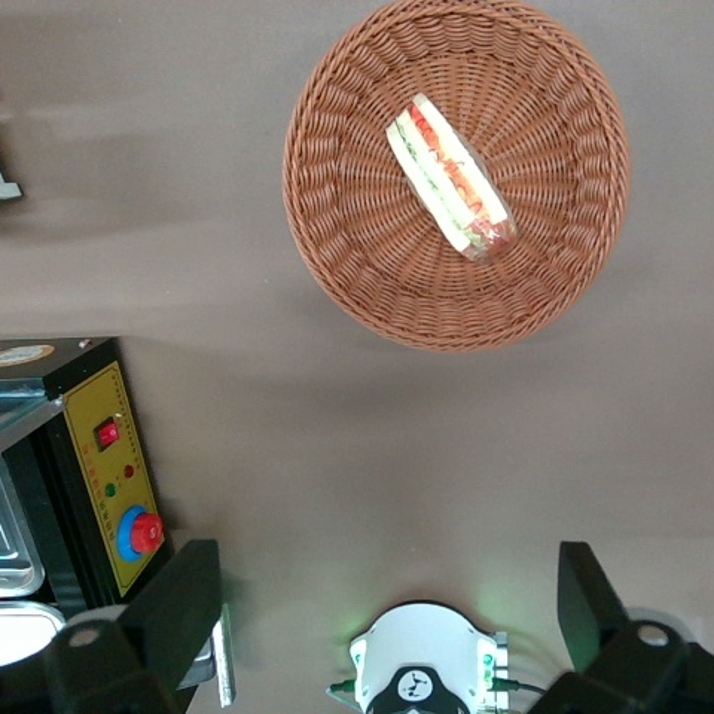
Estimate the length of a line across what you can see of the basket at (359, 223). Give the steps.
True span: about 29.0 cm
Opposite edges: (283, 175), (628, 175)
Span in pixels = 628 - 283 = 345 px
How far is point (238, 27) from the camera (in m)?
0.500
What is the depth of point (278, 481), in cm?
66.7
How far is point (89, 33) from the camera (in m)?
0.507
